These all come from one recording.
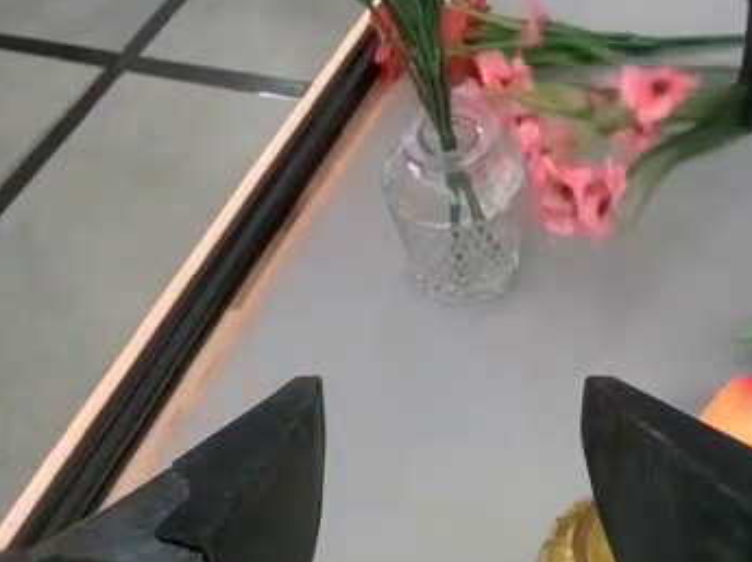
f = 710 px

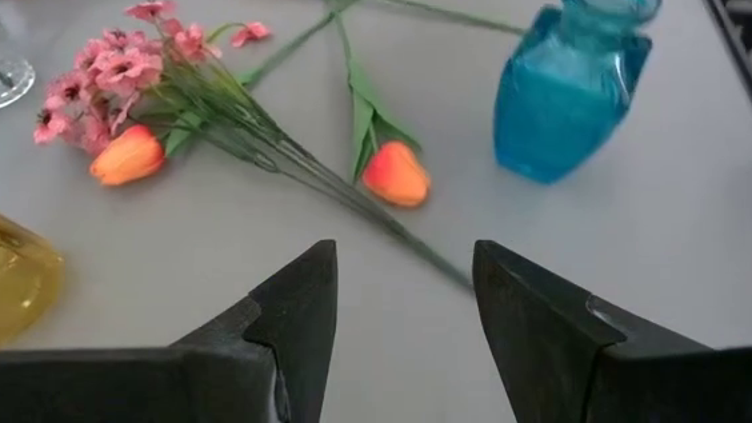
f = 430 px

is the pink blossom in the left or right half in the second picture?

left

